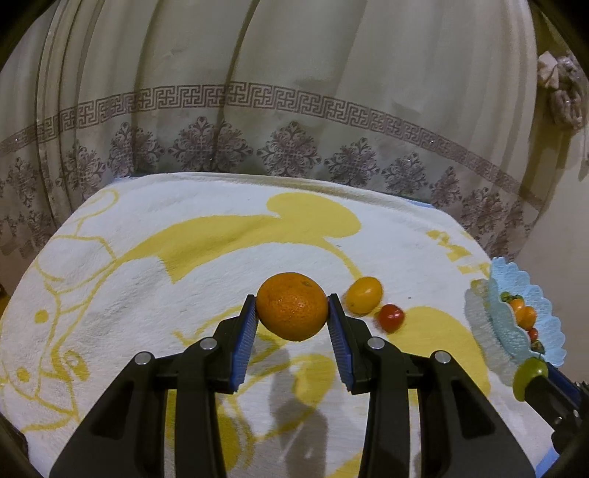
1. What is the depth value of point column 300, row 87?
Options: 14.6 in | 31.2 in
14.6 in
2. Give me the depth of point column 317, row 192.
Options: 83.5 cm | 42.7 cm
42.7 cm
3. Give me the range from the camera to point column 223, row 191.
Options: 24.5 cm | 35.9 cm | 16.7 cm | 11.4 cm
35.9 cm
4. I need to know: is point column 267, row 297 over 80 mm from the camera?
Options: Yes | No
Yes
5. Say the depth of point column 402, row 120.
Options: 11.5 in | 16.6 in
16.6 in
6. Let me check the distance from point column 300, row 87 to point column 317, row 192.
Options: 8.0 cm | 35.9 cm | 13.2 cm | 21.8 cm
21.8 cm
